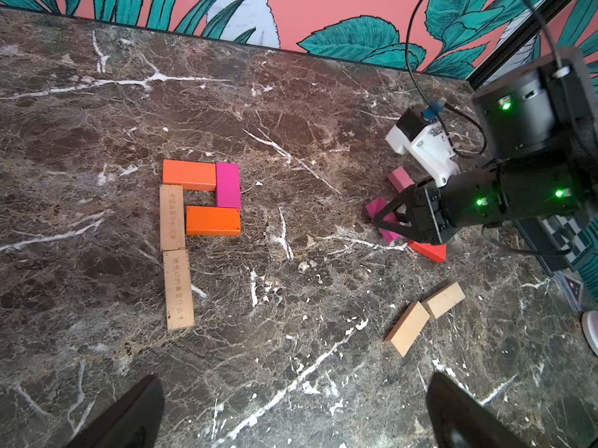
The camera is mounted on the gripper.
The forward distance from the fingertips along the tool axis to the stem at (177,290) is 16 cm.
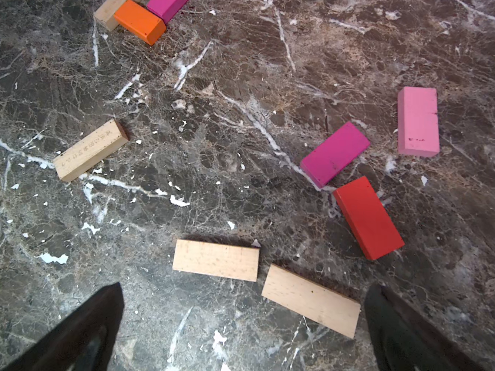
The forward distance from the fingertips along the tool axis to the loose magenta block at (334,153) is 15 cm.
